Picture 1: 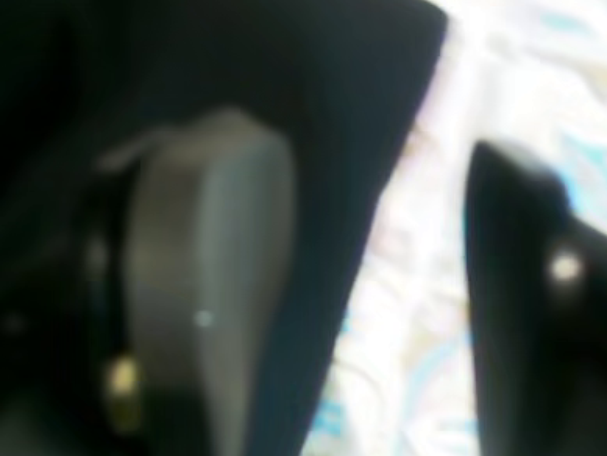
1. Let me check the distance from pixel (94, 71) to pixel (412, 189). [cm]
10.0 centimetres.
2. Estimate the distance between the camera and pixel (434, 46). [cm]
27.1 centimetres.
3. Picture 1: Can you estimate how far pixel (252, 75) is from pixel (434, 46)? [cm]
6.0 centimetres.
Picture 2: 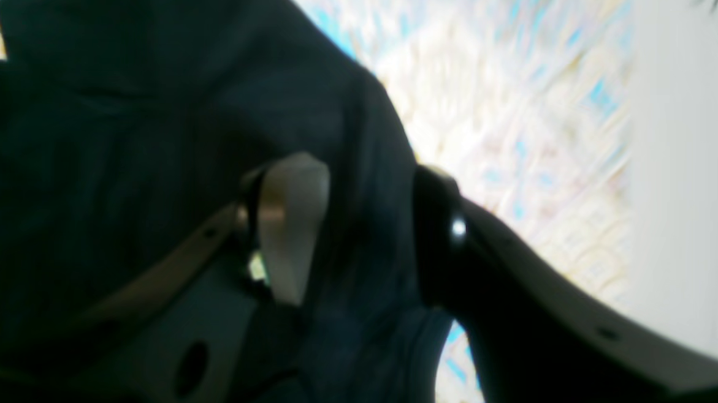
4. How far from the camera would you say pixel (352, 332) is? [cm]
24.1 centimetres.
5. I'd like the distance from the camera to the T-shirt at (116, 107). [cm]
23.9 centimetres.
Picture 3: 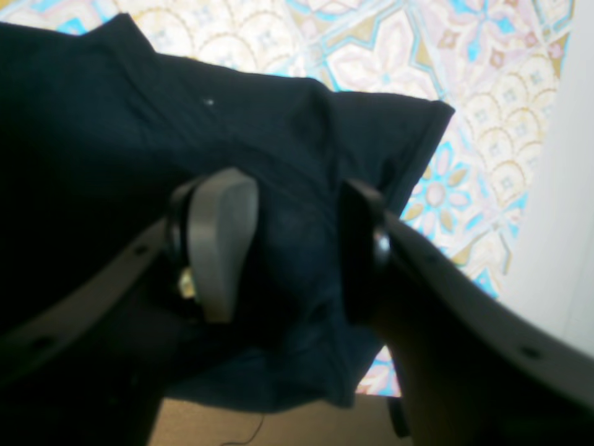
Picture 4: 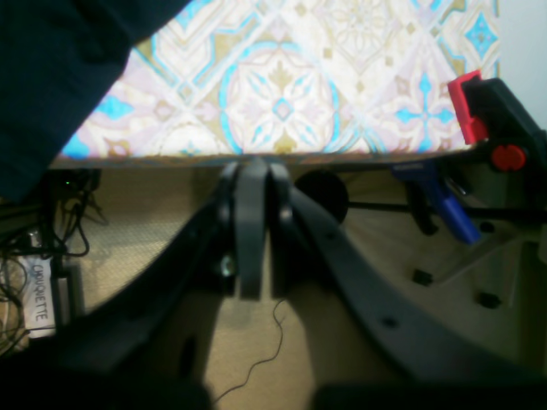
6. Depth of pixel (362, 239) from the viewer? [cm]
120.5 centimetres.
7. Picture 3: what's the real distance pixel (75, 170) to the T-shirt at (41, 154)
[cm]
1.6 centimetres.
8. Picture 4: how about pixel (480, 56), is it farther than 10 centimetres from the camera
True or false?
True.
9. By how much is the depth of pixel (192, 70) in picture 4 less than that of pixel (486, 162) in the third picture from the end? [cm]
7.0 centimetres.
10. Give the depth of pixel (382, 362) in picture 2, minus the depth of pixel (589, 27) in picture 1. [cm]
-3.8 centimetres.
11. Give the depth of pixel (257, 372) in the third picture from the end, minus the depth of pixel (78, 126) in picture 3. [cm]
7.7 centimetres.
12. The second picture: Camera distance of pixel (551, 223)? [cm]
25.7 centimetres.
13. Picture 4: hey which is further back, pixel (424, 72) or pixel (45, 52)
Pixel (424, 72).
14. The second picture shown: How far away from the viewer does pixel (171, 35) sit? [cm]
24.6 centimetres.
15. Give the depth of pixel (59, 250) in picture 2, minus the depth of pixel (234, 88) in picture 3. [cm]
5.0 centimetres.
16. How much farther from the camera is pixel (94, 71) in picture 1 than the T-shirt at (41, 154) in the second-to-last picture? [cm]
7.6 centimetres.
